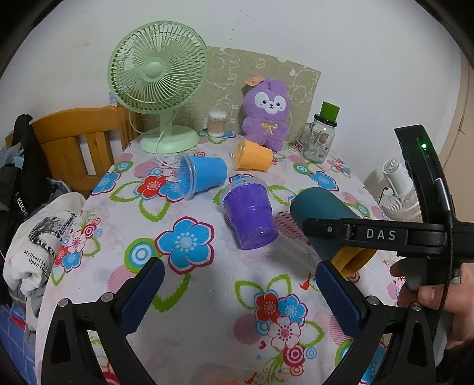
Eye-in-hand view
1. Estimate the actual length of the purple cup at <244, 199>. (in m) A rough figure will do. Number only.
0.10
2. Test: the purple cup at <244, 199> width greater than 0.1 meters? Answer yes or no.
No
3. between the orange cup at <249, 155> and the blue cup at <200, 174> which is further from camera
orange cup
4. The purple cup at <244, 199> or the green lid at <329, 111>: which one is nearer the camera?
purple cup
